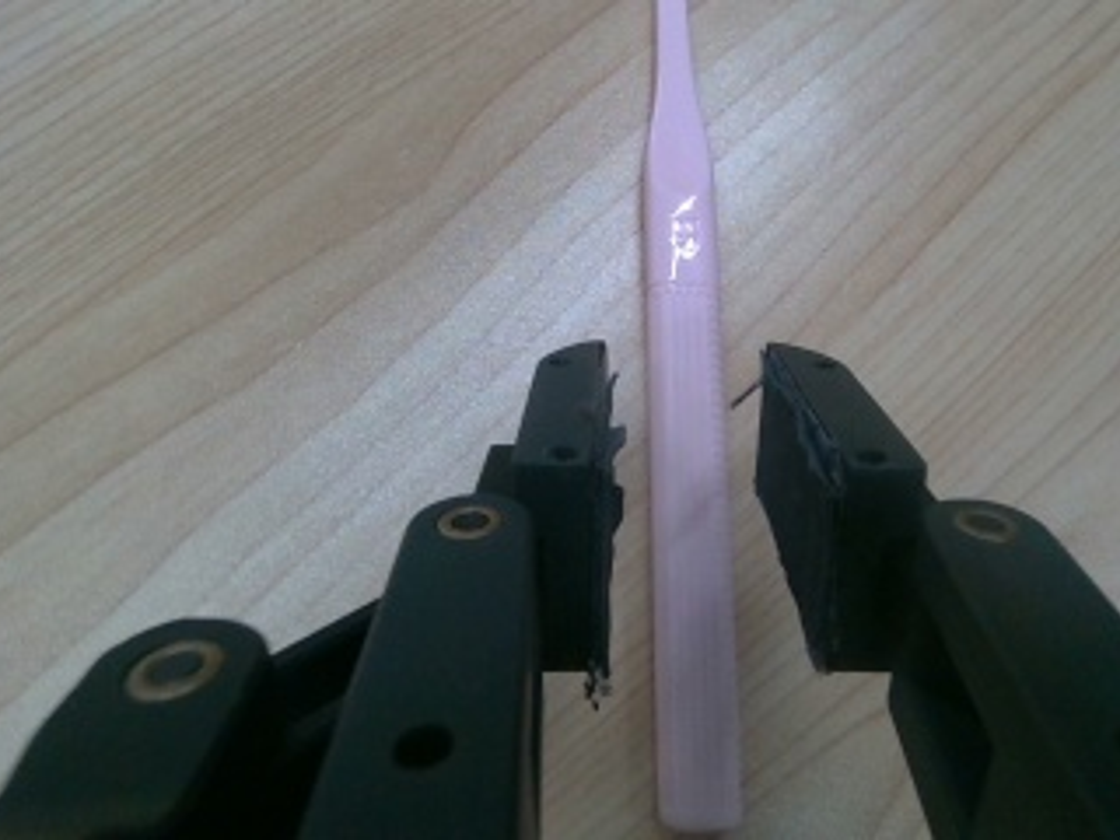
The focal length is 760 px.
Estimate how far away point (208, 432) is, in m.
0.124
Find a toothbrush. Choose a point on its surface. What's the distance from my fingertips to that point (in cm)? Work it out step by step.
Where the fingertips would meet: at (670, 387), depth ~ 10.8 cm
Toothbrush: at (694, 691), depth ~ 12.3 cm
Ahead = object depth - fingertip depth = 12.3 - 10.8 = 1.5 cm
Right of the fingertips ~ 0.5 cm
Down from the fingertips ~ 4.8 cm
Distance = sqrt(ahead**2 + right**2 + down**2) = sqrt(1.5**2 + 0.5**2 + 4.8**2) = 5.1 cm
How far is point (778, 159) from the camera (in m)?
0.145
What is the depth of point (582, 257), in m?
0.137
